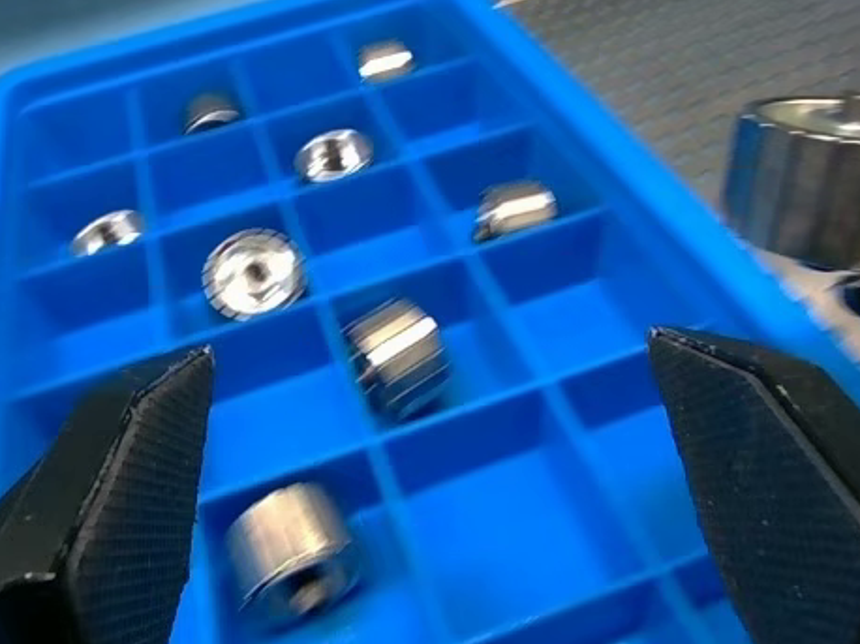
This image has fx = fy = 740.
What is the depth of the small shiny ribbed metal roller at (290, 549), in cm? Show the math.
Real size: about 3.4 cm
Edges: (271, 492), (312, 615)
Size in the image = sqrt((312 - 271)^2 + (615 - 492)^2) = 130 px
Depth = focal length * real size / size in the image = 740 * 3.4 / 130 = 19.4 cm
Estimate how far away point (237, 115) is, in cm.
35.0
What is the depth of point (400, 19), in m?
0.38
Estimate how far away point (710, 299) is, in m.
0.21
